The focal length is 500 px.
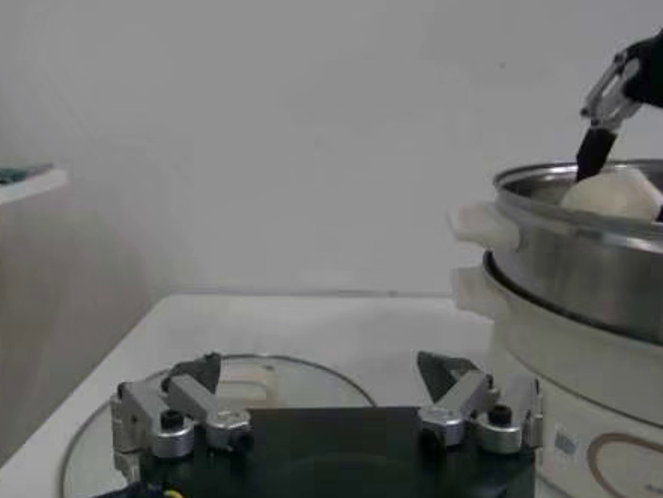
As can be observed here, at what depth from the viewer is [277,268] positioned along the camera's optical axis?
75.6 centimetres

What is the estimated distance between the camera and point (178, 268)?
0.763m

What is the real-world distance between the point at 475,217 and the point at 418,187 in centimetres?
31.7

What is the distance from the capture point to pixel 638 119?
0.668m

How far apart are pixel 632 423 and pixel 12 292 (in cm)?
86.2

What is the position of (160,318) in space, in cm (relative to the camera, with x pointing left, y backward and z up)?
(24.3, -68.2, -9.7)

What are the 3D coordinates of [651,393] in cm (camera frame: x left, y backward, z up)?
(-19.1, -30.8, -8.6)

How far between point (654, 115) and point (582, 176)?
13.76 inches

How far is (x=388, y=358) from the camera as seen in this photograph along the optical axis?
0.582 meters

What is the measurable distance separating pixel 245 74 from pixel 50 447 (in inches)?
19.82

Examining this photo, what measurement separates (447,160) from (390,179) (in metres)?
0.082

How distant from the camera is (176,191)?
2.380 feet

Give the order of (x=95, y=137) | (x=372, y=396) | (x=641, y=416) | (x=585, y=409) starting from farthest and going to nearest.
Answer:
1. (x=95, y=137)
2. (x=372, y=396)
3. (x=585, y=409)
4. (x=641, y=416)

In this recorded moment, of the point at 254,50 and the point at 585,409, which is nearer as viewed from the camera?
the point at 585,409

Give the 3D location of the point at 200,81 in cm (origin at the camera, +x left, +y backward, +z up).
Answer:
(18.4, -67.6, 23.3)

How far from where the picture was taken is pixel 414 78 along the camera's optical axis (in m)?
0.662

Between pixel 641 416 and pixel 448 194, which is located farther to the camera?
pixel 448 194

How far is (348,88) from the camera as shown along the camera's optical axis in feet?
2.197

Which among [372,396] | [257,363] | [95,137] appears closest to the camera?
[372,396]

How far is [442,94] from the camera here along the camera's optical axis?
2.186 feet

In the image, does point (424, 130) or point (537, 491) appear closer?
point (537, 491)

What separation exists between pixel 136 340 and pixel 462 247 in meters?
0.470

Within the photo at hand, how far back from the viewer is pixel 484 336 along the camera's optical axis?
633mm
